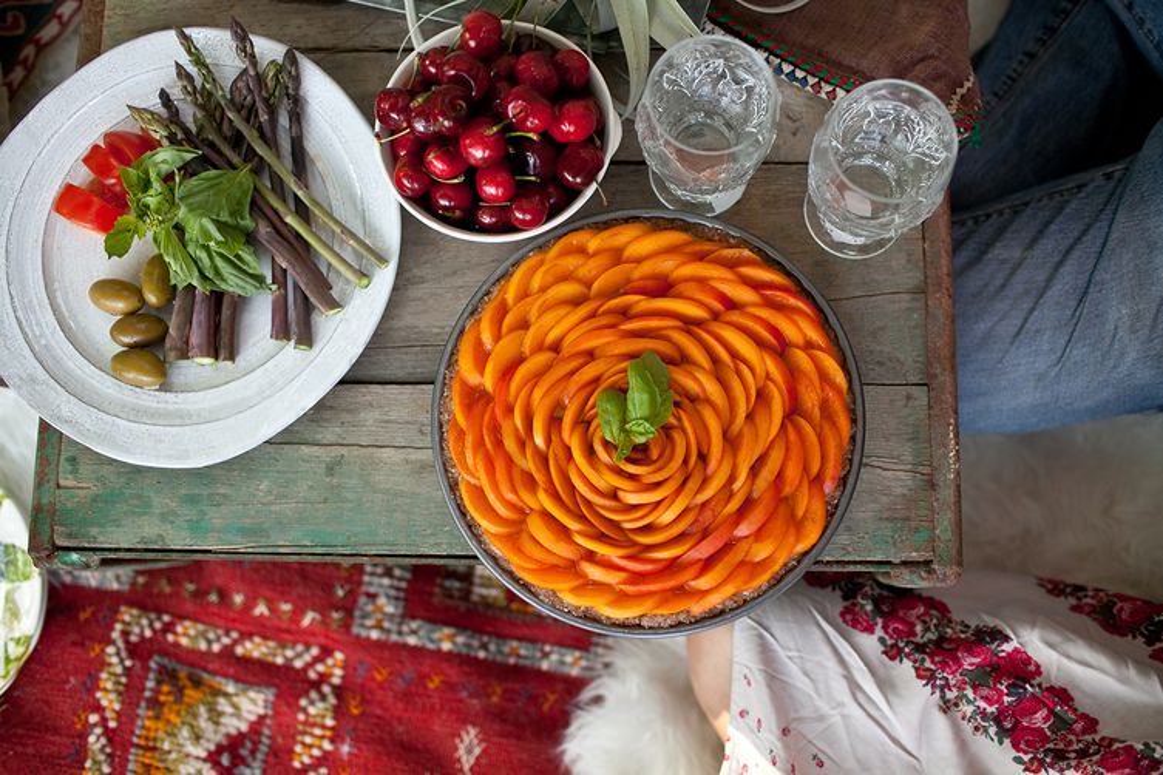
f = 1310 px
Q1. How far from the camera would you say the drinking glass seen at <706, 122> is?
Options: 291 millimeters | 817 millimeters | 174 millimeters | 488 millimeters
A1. 817 millimeters

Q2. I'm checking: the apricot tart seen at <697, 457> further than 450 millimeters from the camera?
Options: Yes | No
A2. Yes

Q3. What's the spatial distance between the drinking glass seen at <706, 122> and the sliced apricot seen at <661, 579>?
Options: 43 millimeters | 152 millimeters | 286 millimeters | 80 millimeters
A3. 286 millimeters

